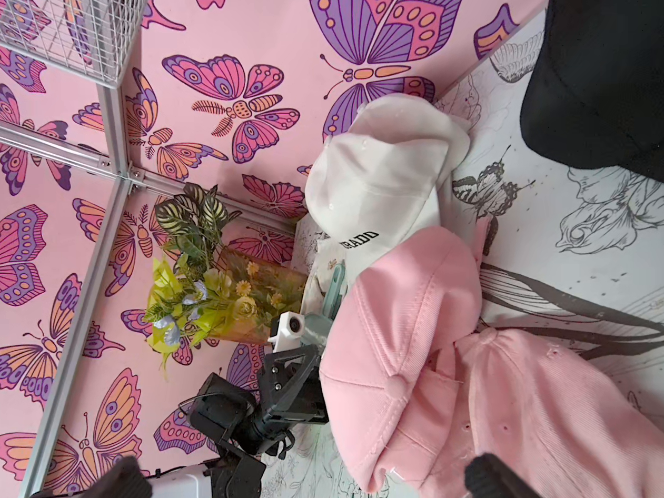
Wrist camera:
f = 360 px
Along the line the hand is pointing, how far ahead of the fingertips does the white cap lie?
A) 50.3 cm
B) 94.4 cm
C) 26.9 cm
C

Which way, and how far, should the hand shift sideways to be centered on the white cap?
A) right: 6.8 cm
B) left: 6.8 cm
A

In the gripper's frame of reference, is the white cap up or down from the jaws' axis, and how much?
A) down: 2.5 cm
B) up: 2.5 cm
B

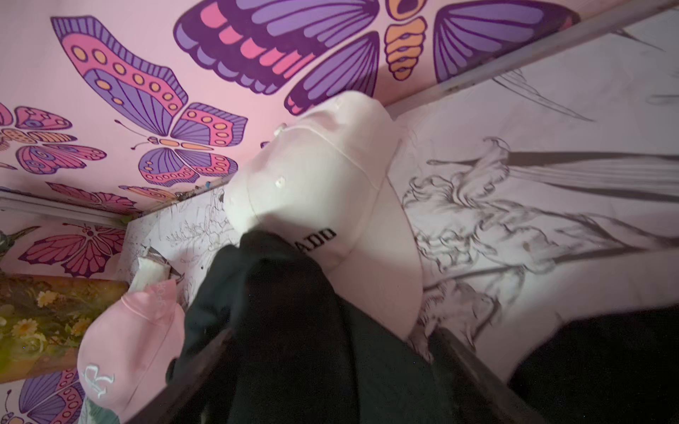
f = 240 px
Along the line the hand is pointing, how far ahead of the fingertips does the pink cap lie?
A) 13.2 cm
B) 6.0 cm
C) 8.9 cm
A

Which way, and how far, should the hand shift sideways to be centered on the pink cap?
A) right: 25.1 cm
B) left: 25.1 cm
B

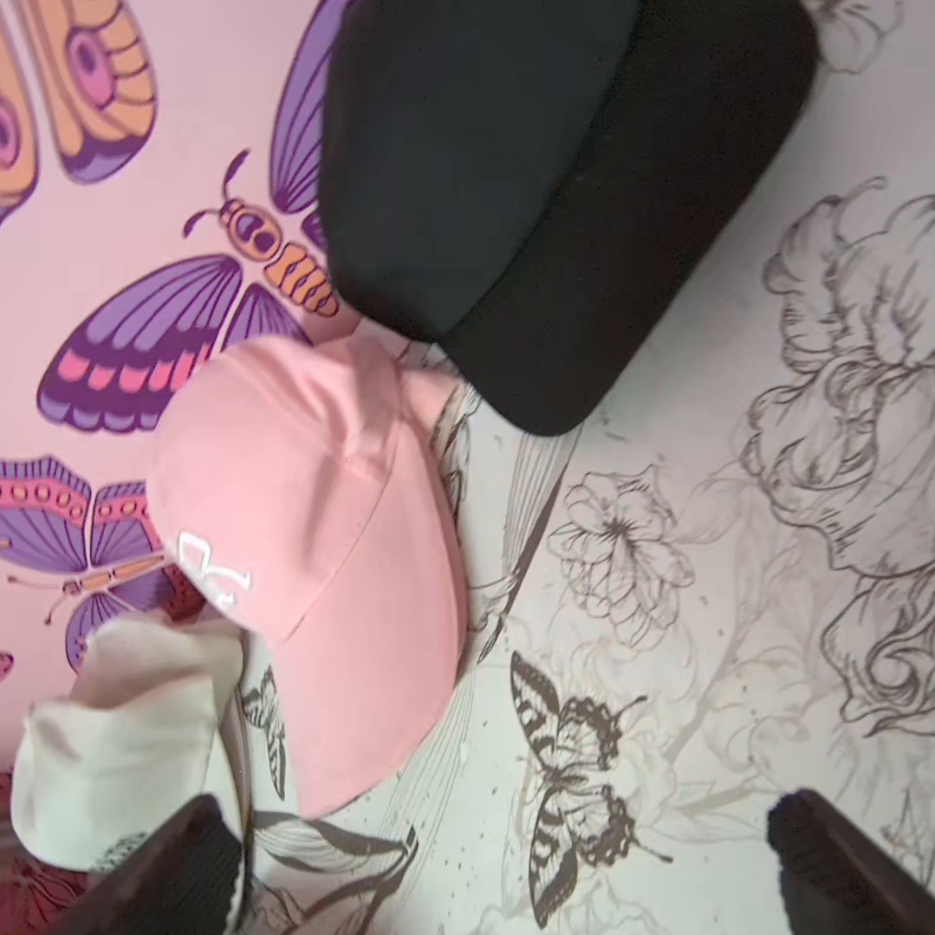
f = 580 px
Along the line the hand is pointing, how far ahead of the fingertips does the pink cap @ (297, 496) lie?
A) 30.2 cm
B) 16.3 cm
B

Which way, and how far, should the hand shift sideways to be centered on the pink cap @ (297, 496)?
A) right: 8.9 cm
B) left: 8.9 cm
B

